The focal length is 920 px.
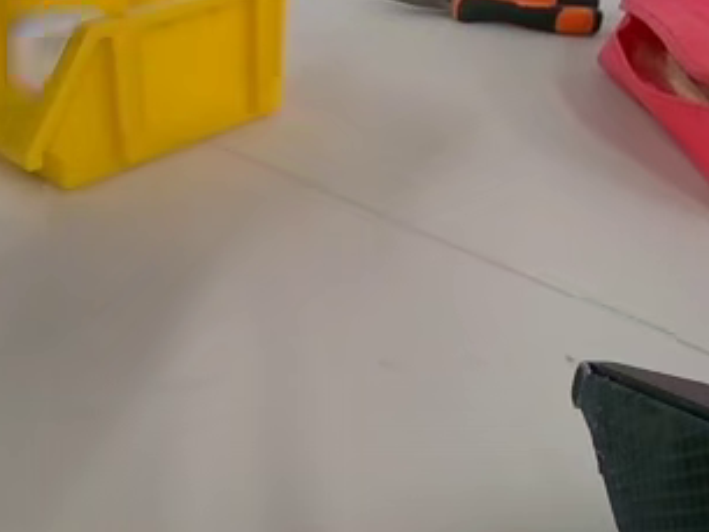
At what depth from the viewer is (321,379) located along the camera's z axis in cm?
32.1

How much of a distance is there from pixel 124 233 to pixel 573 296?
0.190 m

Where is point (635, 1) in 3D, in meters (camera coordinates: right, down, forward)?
(0.156, -0.149, 0.553)

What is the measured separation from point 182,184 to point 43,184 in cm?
6.8

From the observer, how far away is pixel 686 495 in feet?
0.276

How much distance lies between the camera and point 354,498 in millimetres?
274

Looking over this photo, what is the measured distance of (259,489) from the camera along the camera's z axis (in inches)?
10.76

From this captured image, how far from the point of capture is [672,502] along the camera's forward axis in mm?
86

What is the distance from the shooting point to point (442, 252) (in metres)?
0.401

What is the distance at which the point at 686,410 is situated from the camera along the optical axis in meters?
0.086

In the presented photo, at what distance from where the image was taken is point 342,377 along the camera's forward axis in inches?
12.72

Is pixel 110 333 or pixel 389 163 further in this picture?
pixel 389 163

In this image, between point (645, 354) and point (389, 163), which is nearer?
point (645, 354)

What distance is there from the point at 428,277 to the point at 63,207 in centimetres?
17.0

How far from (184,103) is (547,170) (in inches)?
7.20

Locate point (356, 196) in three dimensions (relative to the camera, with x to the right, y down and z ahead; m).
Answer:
(0.000, -0.033, 0.440)

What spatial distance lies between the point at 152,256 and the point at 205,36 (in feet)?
0.420

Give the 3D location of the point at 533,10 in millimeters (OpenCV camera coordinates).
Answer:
(120, -175, 663)

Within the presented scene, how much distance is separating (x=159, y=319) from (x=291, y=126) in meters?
0.189

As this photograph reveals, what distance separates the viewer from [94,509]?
0.851 feet

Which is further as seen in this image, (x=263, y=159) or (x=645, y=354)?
(x=263, y=159)
